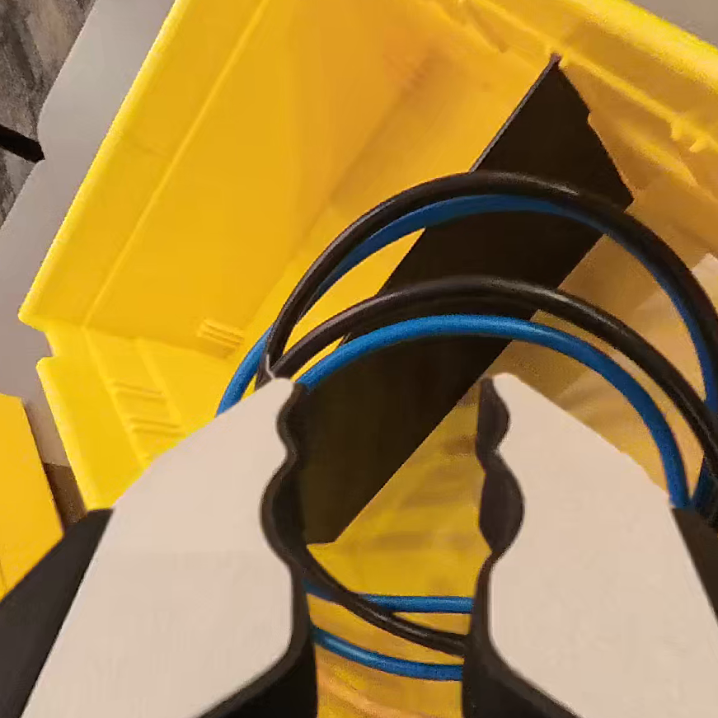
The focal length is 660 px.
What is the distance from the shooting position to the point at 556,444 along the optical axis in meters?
0.102

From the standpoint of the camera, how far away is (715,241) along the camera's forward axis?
0.193 metres

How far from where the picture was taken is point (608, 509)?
8.8 centimetres

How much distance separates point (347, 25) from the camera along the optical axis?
293 mm

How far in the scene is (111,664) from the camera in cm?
6.8

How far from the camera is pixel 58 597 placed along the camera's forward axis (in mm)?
77

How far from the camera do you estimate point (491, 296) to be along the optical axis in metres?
0.163

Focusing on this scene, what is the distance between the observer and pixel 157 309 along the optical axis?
13.25 inches

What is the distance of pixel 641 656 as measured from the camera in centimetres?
6.6

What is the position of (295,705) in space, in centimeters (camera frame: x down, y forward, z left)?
(3.8, 6.8, 0.7)

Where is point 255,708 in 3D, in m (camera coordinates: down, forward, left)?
(0.036, 0.064, 0.010)
